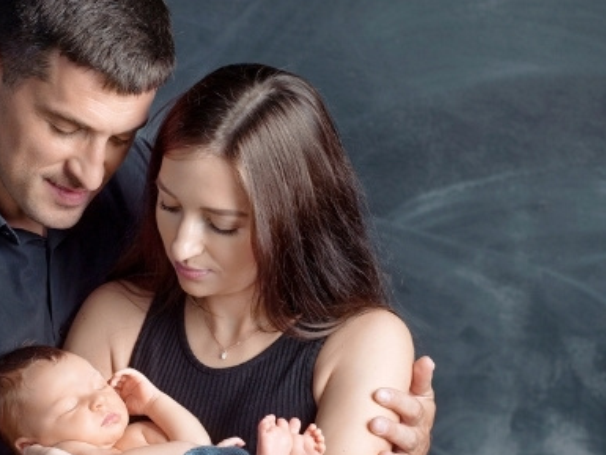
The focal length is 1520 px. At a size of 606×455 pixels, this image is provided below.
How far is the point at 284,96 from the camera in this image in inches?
114

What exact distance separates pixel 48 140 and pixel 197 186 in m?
0.33

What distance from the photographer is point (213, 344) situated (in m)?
2.98

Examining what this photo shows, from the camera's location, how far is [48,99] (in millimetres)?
2849

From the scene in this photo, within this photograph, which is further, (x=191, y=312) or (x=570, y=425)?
(x=570, y=425)

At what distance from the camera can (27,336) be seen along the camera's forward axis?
3030mm

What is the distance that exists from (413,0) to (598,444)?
4.25 feet

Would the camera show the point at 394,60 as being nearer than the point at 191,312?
No

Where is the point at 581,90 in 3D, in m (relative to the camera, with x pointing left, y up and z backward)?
(-0.74, 0.36, -4.09)

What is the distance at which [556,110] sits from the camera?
13.4 ft

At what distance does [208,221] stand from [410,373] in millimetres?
492

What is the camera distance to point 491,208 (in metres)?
4.14

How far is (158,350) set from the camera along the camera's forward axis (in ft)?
9.83

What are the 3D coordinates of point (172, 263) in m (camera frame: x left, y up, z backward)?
(0.25, -0.07, -2.94)

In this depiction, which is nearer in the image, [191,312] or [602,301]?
[191,312]

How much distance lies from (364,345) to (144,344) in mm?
460

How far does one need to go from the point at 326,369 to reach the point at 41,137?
692 mm

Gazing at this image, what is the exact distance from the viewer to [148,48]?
9.51 ft

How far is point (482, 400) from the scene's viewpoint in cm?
418

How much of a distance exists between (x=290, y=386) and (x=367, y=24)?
151 centimetres

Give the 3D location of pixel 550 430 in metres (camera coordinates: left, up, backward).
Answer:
(-0.67, -0.55, -4.16)
